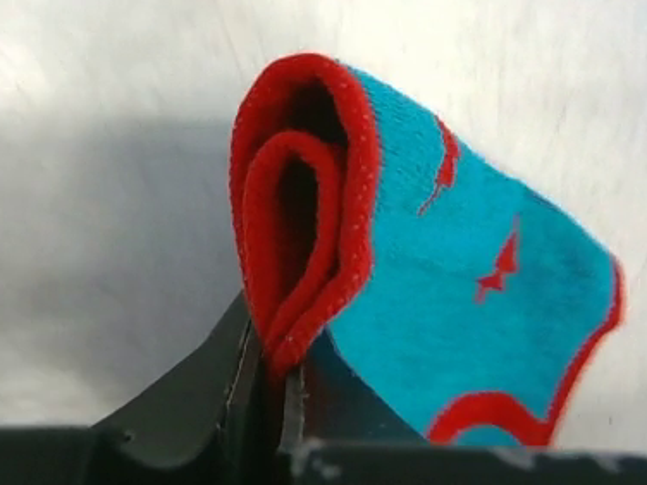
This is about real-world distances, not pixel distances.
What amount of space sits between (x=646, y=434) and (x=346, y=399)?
1.110 feet

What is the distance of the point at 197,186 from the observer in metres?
0.226

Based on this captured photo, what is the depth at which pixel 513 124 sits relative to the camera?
11.50 inches

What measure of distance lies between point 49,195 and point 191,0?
77 millimetres

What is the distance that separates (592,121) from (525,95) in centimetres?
4.5

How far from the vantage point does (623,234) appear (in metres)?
0.338

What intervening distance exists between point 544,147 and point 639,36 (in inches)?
3.15

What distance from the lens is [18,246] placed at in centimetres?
20.0

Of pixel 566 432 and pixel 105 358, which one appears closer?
pixel 105 358

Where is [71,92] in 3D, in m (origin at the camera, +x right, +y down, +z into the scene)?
(-0.077, -0.046, 0.202)

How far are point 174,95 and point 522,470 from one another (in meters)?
0.203

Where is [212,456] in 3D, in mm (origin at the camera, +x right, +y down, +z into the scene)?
(-11, 21, 65)

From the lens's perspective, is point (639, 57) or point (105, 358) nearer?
point (105, 358)

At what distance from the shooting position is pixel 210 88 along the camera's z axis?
22.4 cm

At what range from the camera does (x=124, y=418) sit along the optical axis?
8.0cm

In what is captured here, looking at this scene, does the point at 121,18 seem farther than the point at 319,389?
Yes

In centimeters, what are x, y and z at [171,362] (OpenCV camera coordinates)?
(-5.2, 4.1, 22.9)

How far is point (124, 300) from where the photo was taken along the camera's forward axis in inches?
8.60

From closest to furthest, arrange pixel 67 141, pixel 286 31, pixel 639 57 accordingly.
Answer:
pixel 67 141 < pixel 286 31 < pixel 639 57

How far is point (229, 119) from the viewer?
0.228 metres

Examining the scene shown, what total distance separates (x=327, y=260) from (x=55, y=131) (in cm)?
13.0

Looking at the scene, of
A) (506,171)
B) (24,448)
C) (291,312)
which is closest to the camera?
(24,448)

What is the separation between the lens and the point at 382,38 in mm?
254
